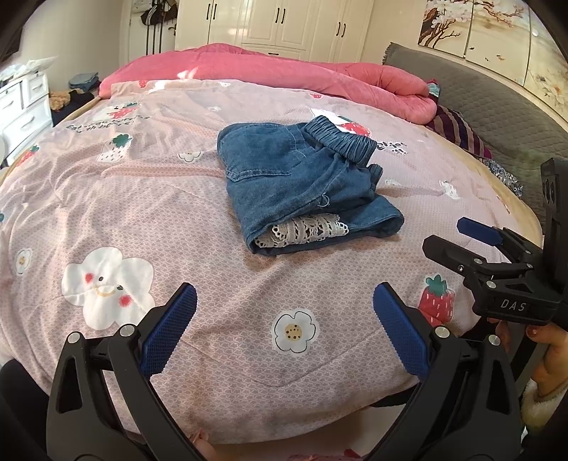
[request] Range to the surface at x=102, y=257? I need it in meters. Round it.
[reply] 0.14
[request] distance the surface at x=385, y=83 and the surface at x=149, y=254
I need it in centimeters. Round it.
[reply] 129
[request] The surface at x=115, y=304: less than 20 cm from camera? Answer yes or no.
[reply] Yes
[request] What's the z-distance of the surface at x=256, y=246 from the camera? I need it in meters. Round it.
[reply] 0.17
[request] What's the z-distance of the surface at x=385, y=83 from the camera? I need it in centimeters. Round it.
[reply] 91
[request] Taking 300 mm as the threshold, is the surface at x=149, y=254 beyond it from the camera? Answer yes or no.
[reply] No
